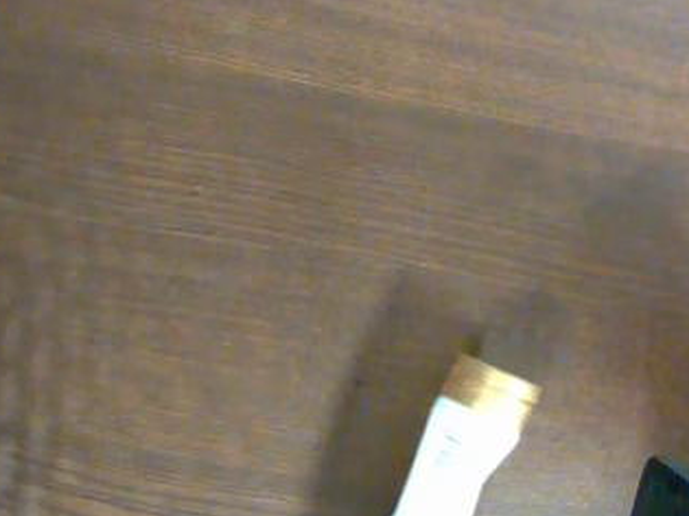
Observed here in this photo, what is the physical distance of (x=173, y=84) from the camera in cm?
43.1

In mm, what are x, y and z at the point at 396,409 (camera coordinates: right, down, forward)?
(30, 91, 428)

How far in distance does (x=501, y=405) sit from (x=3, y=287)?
291mm

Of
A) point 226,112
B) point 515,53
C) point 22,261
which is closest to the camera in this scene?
point 22,261

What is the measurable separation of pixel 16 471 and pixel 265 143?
240 mm

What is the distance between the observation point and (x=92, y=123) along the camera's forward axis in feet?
1.380

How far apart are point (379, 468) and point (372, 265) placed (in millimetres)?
121

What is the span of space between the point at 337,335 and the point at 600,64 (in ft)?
0.817

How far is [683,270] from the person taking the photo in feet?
1.538

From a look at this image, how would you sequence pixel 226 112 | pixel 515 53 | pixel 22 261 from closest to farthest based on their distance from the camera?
pixel 22 261, pixel 226 112, pixel 515 53

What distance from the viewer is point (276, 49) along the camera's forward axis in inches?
17.49

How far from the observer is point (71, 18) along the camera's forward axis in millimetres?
426

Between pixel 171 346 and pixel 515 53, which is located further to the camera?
pixel 515 53

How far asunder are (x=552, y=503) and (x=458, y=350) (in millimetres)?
107

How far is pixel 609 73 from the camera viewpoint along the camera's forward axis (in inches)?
18.81

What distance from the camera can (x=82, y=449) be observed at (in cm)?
39.7

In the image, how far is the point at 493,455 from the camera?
412 mm

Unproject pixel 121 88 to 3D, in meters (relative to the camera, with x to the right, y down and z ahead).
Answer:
(-0.137, -0.104, 0.426)

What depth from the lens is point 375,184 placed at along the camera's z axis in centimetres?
44.3

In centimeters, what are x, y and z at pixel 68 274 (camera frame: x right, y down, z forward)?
(-16.3, 1.0, 40.7)

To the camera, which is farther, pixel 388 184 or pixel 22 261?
pixel 388 184

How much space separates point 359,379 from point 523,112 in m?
0.200

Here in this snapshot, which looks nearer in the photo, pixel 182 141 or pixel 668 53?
pixel 182 141
